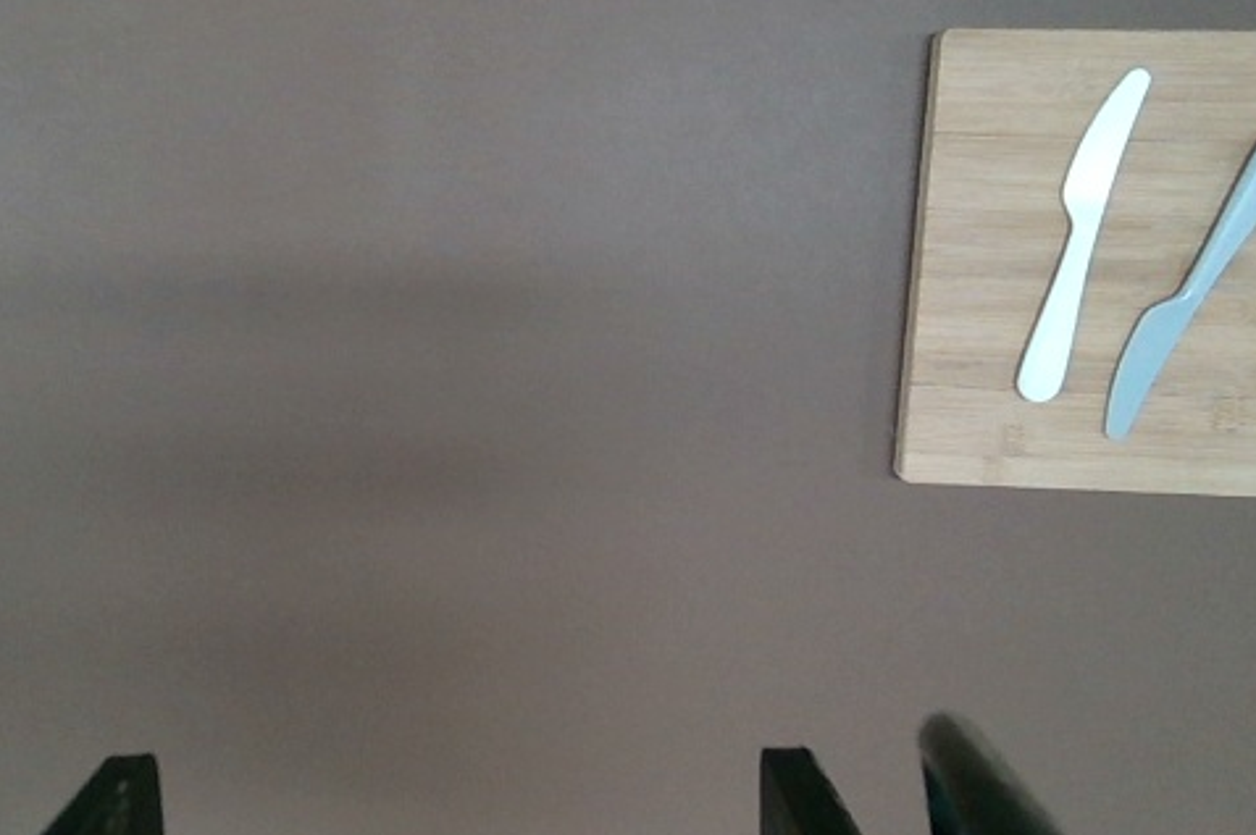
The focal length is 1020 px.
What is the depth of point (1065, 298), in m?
0.529
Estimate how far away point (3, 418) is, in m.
0.601
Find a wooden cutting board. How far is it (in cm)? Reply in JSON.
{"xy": [1252, 410], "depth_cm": 53.7}
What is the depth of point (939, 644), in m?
0.586
